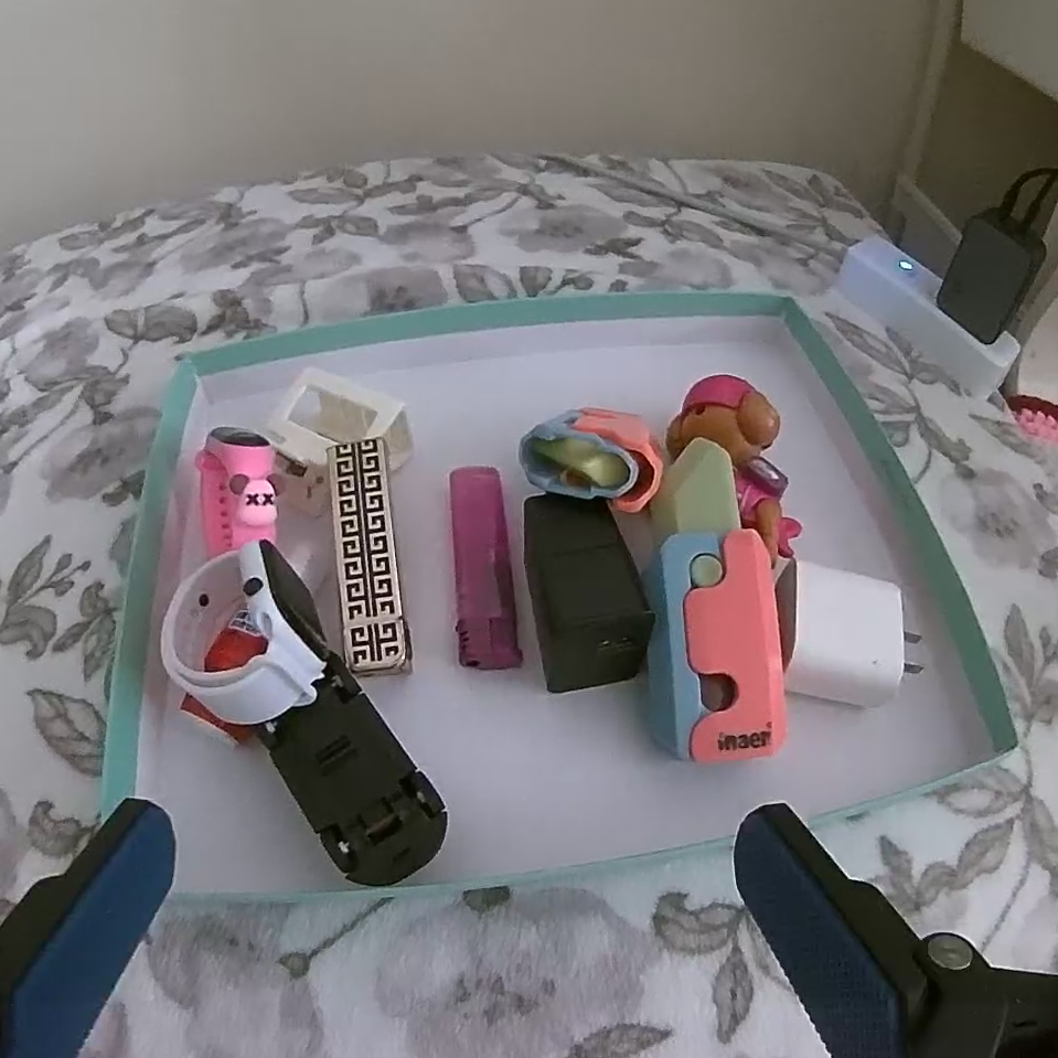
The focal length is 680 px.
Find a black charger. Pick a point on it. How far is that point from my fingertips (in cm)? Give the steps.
Where the fingertips would meet: pixel (455, 794), depth ≈ 12.9 cm
Black charger: pixel (587, 608), depth ≈ 18.5 cm
Forward = object depth - fingertip depth = 18.5 - 12.9 = 5.6 cm
Right of the fingertips ≈ 3.7 cm
Down from the fingertips ≈ -3.6 cm
Straight-line distance = √(forward² + right² + down²) = √(5.6² + 3.7² + (-3.6)²) = 7.6 cm
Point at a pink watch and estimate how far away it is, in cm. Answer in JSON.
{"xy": [242, 498], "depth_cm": 20.9}
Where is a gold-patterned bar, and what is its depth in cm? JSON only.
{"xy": [369, 575], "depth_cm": 21.6}
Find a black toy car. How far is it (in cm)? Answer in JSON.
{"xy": [355, 784], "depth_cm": 18.2}
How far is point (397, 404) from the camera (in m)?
0.24
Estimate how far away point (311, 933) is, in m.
0.19
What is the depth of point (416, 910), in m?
0.19
